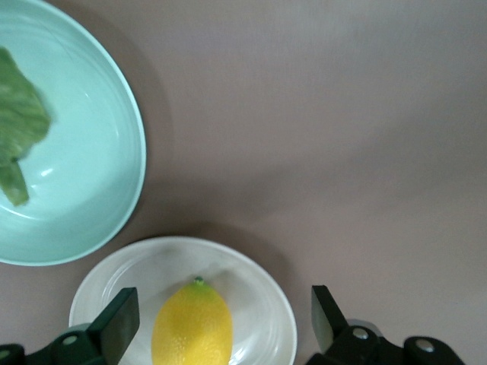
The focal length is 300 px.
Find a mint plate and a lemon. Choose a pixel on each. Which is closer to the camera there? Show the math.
Mint plate: at (91, 176), depth ≈ 25.4 cm
Lemon: at (192, 328), depth ≈ 22.7 cm
Compare the depths: 22.7 < 25.4
Closer: lemon
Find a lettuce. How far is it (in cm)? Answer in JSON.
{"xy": [19, 129], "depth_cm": 23.8}
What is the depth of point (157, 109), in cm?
23.8
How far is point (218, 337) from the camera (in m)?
0.233
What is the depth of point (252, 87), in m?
0.230
